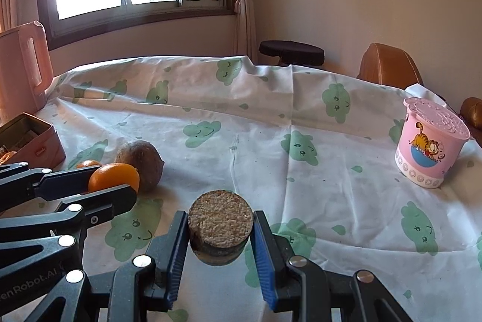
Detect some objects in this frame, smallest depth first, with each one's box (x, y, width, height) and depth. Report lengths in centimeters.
- brown round fruit: [115, 140, 49, 52]; 18.8 cm
- brown leather chair: [357, 43, 66, 46]; 88.6 cm
- black stool: [259, 40, 66, 27]; 170.5 cm

